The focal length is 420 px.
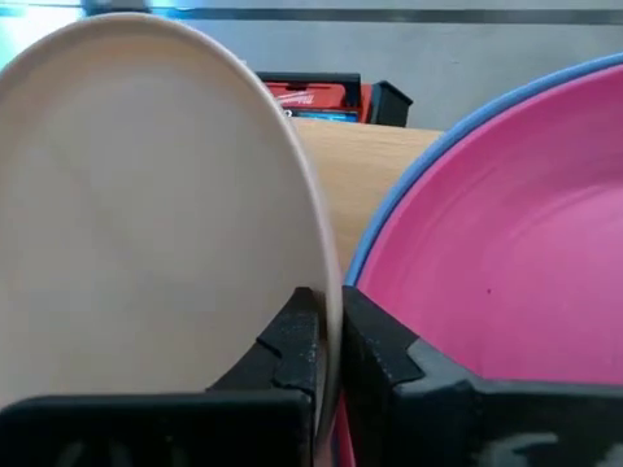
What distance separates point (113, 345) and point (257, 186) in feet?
0.288

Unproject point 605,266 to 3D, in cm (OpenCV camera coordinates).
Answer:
(9.2, 1.0, 13.7)

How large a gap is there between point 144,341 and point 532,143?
148 mm

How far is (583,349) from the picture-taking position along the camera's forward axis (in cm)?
13.4

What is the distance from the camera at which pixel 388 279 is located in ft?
0.431

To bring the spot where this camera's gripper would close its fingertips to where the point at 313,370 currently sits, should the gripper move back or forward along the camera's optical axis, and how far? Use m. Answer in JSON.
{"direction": "back", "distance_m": 0.045}

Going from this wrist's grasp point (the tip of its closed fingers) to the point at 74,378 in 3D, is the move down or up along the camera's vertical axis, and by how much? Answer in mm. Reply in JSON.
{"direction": "down", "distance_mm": 37}

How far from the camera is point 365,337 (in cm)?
7.6

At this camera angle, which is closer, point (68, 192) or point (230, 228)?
point (230, 228)

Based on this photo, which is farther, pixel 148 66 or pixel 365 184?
pixel 365 184

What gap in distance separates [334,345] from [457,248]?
70mm

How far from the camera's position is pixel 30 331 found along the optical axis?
0.163 metres

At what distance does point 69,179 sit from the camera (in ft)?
0.519

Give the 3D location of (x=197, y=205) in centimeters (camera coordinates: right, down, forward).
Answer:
(-3.7, -0.9, 13.6)

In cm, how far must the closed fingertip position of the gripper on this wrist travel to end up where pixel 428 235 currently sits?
4.8

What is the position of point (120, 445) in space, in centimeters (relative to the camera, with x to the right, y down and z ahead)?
(-1.6, 1.8, 3.5)

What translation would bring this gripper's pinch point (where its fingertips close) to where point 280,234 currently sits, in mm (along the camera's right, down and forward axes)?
(-12, -18, 6)

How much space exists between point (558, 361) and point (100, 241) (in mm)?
163

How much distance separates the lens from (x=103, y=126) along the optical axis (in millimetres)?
150

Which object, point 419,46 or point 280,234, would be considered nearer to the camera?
point 280,234

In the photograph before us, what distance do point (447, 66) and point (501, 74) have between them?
181 millimetres

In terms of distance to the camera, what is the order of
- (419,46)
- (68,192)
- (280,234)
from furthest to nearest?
(419,46)
(68,192)
(280,234)

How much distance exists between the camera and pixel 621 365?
131 mm

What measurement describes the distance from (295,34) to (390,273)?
1803 millimetres

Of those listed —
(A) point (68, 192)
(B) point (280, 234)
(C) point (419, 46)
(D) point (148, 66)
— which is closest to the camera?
(B) point (280, 234)

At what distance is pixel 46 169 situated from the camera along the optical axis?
0.160 m

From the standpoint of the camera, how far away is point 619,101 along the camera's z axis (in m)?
0.133
